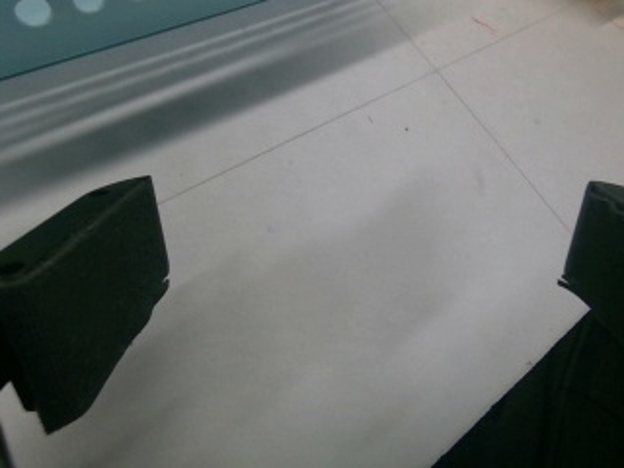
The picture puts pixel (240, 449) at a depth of 11 cm.
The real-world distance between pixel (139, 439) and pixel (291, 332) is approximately 5 cm.
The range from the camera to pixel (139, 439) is 11 cm.
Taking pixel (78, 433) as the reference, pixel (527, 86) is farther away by 7 cm.
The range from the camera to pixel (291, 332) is 12 cm.
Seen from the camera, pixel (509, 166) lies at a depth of 16 cm.
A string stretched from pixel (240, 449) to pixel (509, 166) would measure 14 cm.
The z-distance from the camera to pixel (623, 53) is 20 cm.
